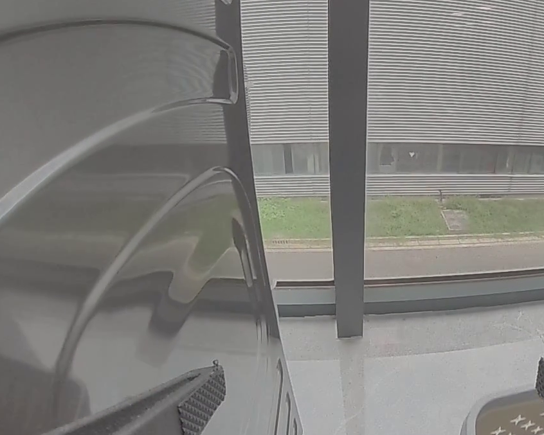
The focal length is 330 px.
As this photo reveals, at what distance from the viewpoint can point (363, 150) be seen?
582 mm

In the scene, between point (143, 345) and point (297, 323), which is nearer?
point (143, 345)

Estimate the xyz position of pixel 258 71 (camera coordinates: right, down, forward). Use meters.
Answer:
(-0.039, -0.300, 0.669)

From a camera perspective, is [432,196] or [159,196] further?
[432,196]

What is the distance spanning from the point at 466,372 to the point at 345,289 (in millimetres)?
346

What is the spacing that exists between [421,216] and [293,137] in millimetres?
379

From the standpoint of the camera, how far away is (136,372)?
0.15 m

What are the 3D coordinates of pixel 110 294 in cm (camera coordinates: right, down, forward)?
(-7.0, 3.3, 14.3)

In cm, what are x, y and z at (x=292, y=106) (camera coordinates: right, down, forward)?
(3.6, -23.2, 68.7)

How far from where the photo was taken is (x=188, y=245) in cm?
21.6

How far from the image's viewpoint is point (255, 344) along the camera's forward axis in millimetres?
349

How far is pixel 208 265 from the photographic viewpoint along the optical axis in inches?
9.66

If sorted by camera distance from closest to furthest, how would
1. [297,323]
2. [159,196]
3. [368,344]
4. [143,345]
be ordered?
[143,345] → [159,196] → [368,344] → [297,323]

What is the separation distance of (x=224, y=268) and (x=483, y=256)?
83.0 centimetres

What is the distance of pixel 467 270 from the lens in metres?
0.84

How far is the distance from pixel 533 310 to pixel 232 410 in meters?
0.90

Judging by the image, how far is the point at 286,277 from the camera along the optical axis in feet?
3.05

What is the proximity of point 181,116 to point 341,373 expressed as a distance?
0.69 meters

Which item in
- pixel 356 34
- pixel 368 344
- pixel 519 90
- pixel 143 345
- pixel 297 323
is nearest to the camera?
pixel 143 345

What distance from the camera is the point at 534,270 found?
0.81 m

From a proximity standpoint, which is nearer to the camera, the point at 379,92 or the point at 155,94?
the point at 155,94

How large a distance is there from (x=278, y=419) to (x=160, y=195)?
1.217 ft

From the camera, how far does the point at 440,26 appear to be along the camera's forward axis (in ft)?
1.89
